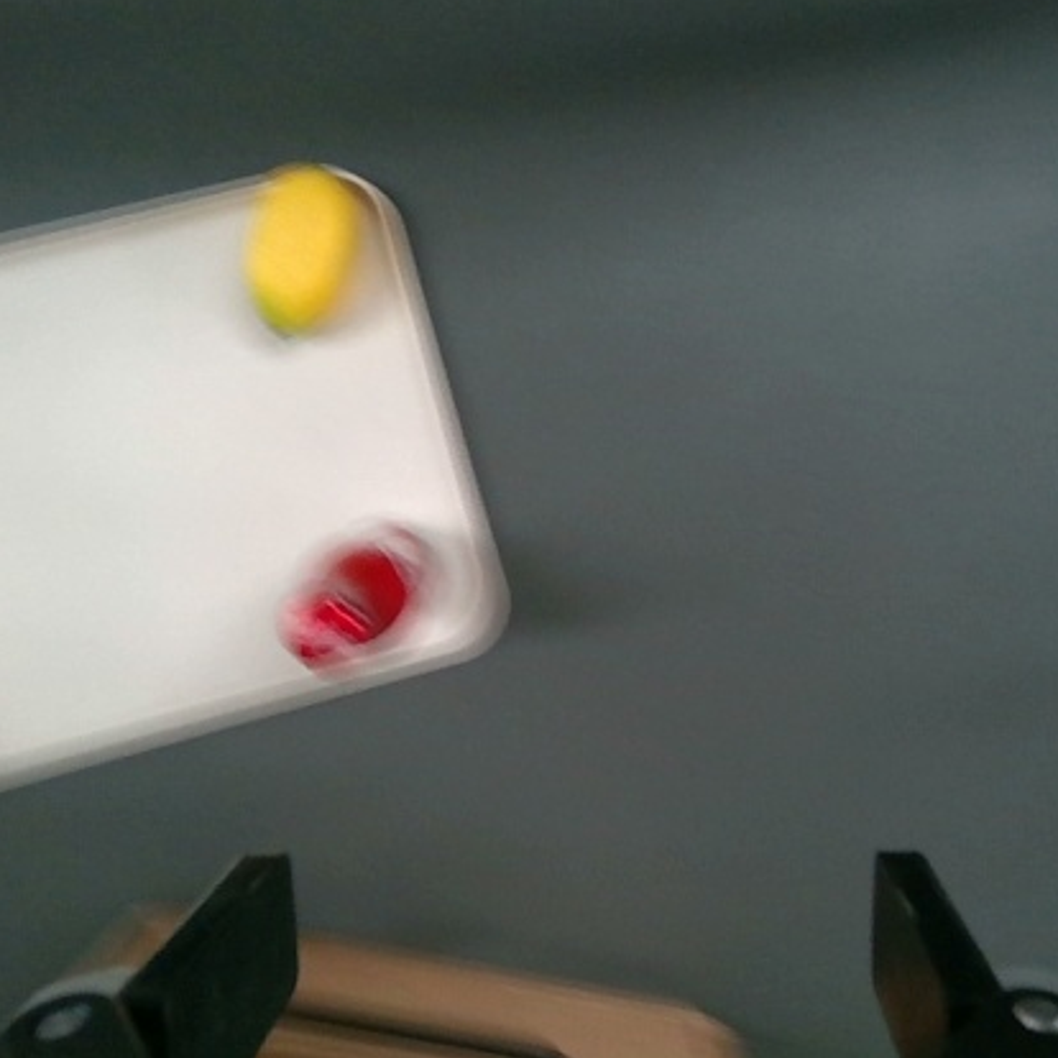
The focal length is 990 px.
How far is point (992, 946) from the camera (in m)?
0.615
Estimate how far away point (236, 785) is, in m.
0.552
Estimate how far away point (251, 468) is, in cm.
54.2
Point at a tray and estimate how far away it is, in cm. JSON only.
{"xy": [111, 532], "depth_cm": 53.8}
